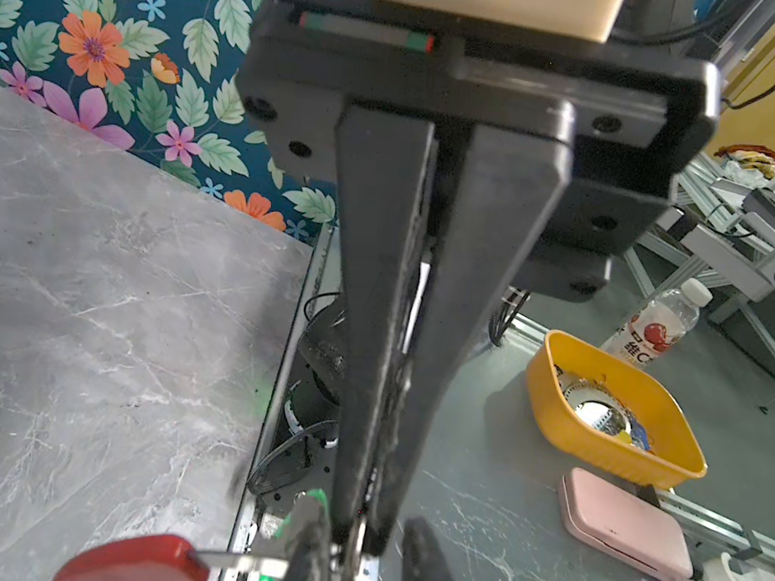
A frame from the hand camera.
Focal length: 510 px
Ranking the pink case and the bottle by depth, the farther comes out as the bottle.
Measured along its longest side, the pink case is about 169mm.
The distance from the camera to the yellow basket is 639mm.
